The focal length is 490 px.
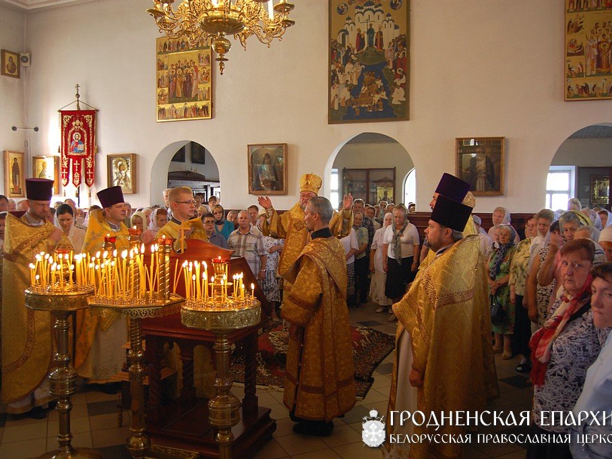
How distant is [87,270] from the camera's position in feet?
11.5

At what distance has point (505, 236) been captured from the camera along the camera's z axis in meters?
5.84

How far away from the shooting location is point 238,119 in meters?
11.6

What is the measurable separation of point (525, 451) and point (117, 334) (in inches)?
146

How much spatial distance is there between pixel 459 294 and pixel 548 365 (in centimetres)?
67

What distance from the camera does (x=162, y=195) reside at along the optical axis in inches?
505

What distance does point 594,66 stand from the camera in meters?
9.31

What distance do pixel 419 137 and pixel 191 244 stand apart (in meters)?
7.68

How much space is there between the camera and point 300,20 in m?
11.0

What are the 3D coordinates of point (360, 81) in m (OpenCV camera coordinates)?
(1.16, -3.16, 10.60)

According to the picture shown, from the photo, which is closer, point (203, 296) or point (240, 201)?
point (203, 296)

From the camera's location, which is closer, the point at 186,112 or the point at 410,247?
the point at 410,247

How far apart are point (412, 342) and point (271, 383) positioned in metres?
2.35

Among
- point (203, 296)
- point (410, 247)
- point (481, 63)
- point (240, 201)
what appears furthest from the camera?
point (240, 201)

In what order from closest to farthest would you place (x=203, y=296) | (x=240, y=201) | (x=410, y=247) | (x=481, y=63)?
(x=203, y=296) < (x=410, y=247) < (x=481, y=63) < (x=240, y=201)

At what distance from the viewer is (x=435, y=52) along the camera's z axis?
398 inches

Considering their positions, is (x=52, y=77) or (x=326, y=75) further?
(x=52, y=77)

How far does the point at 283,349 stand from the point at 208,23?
394cm

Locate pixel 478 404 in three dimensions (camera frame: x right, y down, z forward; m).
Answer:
(1.35, 1.37, 3.88)

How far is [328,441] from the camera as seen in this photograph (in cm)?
380

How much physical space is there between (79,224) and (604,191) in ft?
54.6

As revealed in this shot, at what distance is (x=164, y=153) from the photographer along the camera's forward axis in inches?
493

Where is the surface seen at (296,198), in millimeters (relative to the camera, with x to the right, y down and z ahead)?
(-225, -707, 11271)
